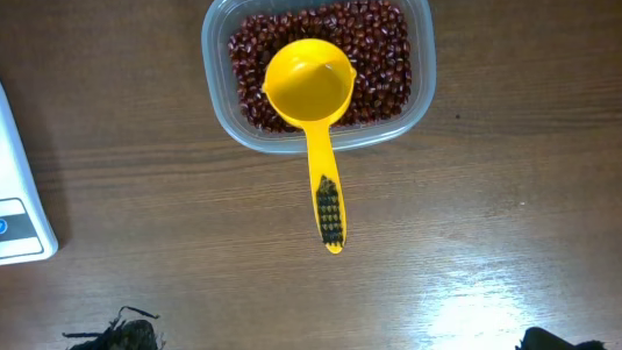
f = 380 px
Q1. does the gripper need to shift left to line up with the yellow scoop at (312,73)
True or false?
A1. True

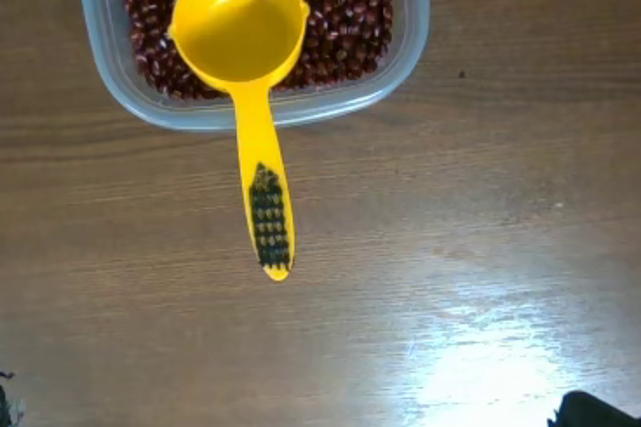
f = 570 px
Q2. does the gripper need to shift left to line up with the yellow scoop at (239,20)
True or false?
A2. True

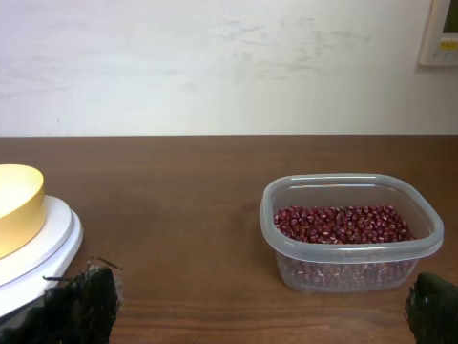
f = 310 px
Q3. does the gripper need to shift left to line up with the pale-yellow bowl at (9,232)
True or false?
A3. True

